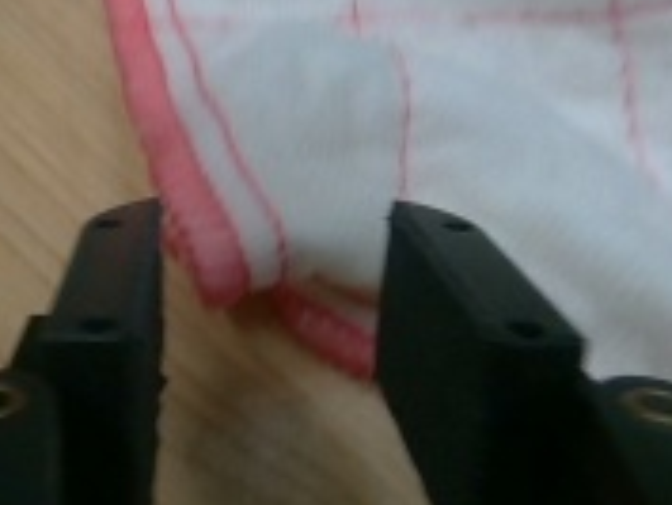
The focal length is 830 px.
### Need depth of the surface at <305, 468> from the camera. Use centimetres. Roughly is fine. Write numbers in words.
twelve centimetres

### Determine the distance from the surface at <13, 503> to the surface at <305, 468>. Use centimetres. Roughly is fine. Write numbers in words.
seven centimetres

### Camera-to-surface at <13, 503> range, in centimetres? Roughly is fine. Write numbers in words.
five centimetres

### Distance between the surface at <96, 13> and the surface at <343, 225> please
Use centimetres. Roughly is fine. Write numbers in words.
eight centimetres

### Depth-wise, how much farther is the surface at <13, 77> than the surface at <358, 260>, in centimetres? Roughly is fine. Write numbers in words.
four centimetres

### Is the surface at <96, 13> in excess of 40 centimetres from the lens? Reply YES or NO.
NO

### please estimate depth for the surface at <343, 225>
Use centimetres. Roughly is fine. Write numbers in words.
twelve centimetres

